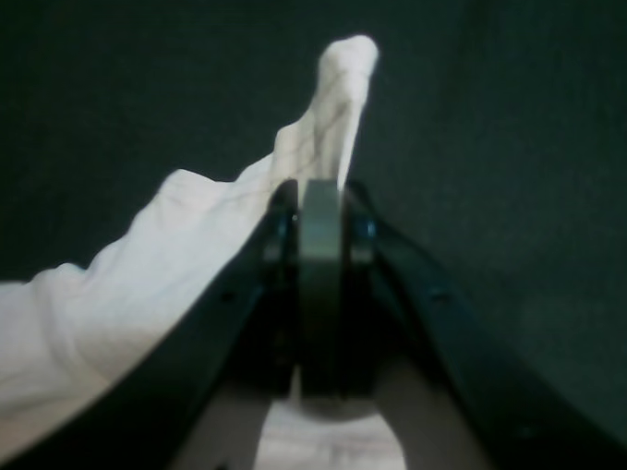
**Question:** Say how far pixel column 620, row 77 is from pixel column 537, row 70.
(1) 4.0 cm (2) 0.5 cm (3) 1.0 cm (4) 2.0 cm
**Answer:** (1)

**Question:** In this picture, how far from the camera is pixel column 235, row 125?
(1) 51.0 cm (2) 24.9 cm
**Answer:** (2)

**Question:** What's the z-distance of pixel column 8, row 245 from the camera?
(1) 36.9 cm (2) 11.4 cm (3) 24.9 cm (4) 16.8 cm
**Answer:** (3)

